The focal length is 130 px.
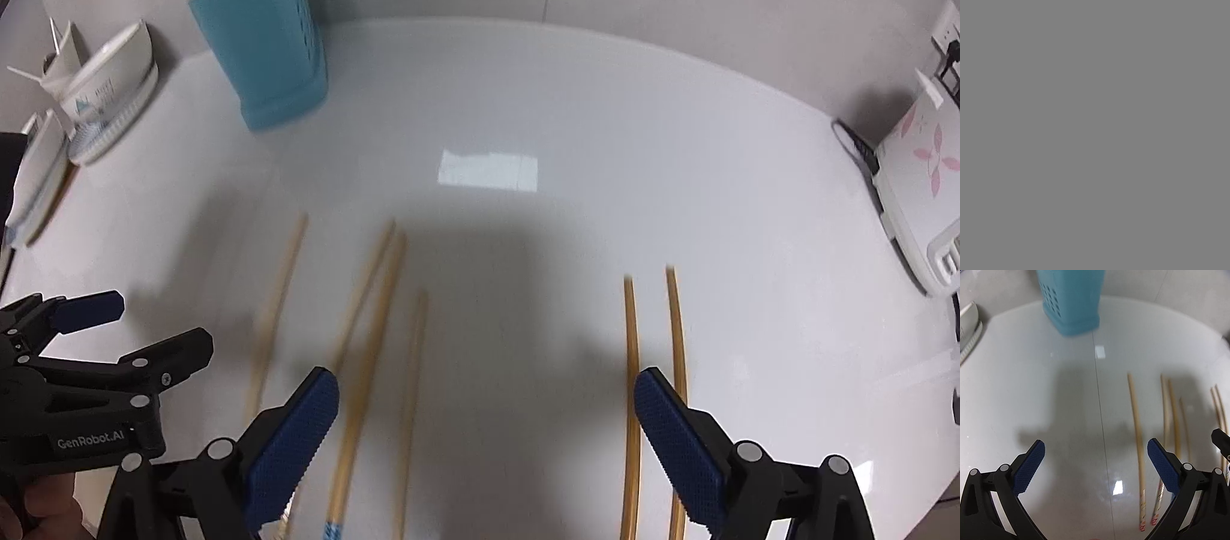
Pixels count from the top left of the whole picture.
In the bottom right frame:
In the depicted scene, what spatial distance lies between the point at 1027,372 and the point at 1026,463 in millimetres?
133

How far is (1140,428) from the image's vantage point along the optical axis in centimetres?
14.9

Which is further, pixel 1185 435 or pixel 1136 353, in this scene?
pixel 1136 353

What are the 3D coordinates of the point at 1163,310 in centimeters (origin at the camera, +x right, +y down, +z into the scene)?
(19.0, -26.9, 24.9)

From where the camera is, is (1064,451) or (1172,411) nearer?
(1064,451)

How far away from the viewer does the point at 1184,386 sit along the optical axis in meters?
0.175

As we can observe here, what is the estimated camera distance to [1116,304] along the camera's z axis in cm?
23.0

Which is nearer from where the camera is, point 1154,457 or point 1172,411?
point 1154,457

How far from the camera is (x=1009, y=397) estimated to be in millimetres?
149

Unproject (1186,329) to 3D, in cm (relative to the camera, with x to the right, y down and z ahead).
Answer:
(24.2, -20.3, 23.5)

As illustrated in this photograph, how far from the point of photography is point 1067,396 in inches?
6.10

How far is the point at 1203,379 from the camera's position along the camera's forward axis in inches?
7.35

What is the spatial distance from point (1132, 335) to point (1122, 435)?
171 millimetres

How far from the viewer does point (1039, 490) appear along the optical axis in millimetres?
118

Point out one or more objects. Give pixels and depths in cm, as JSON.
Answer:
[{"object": "counter", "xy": [1013, 373], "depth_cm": 16.0}]

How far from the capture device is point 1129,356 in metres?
0.181

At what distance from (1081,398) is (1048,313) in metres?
0.194

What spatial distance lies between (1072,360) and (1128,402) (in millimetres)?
96
